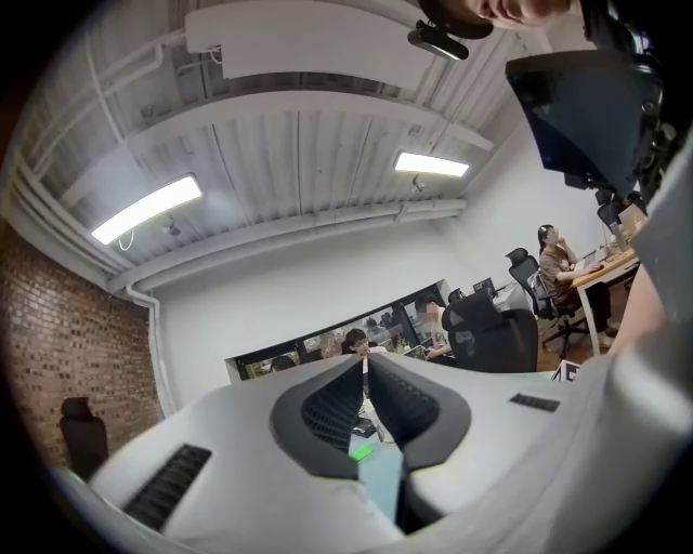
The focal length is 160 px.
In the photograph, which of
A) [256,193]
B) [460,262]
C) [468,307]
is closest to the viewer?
[468,307]

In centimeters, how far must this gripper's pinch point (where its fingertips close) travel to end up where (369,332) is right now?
237.6

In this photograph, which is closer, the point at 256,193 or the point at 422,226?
the point at 256,193

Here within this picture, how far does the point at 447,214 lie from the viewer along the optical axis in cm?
272.4

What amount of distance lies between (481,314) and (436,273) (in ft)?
7.768

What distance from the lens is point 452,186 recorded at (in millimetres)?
2637

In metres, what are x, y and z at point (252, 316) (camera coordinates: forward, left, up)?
(1.900, 1.259, -0.540)

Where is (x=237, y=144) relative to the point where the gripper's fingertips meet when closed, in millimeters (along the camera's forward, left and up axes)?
(962, 1033, 1250)

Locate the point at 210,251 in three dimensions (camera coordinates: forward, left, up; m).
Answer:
(1.423, 1.488, 0.251)

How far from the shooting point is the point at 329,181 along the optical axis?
6.331ft

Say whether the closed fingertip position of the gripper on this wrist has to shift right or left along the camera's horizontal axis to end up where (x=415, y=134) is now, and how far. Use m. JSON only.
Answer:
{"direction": "right", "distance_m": 0.822}

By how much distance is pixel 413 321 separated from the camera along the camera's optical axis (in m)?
2.519

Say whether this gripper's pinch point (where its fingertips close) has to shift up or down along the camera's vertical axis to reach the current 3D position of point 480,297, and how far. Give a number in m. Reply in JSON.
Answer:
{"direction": "down", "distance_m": 0.045}

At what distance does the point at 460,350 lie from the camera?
0.781 m

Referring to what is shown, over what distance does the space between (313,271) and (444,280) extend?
232.4 centimetres

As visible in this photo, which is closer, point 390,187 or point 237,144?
point 237,144

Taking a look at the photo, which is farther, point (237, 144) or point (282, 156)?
point (282, 156)

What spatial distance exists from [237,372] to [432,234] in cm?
402.8

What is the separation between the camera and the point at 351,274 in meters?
2.418

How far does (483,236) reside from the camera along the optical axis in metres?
2.436

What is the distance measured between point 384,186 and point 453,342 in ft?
7.750

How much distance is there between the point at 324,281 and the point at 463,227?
2808mm

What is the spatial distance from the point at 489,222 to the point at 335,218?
2.680 meters

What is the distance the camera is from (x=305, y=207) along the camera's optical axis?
2182 millimetres

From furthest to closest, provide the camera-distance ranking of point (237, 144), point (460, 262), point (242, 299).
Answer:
point (460, 262)
point (242, 299)
point (237, 144)

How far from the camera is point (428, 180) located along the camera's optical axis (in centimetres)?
248.1

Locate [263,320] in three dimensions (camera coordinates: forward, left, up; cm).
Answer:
(191.8, 111.1, -59.2)
